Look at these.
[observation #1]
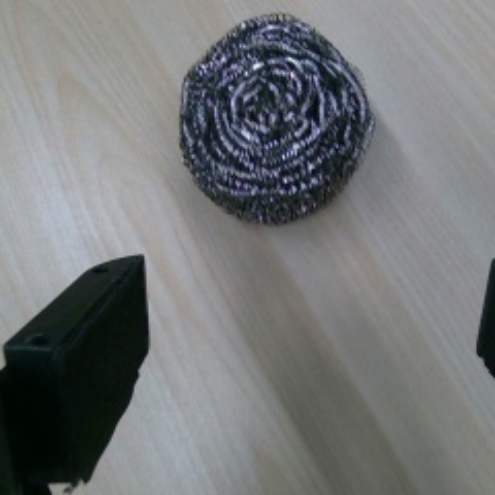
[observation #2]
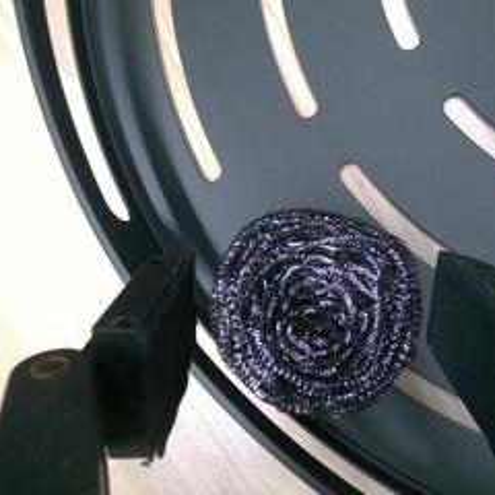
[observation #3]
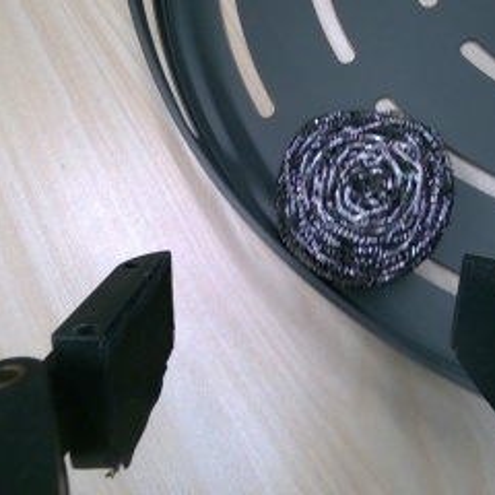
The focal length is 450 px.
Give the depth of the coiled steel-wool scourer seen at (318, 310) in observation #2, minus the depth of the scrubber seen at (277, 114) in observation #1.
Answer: -0.029 m
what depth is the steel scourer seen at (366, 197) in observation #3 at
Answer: ~0.140 m
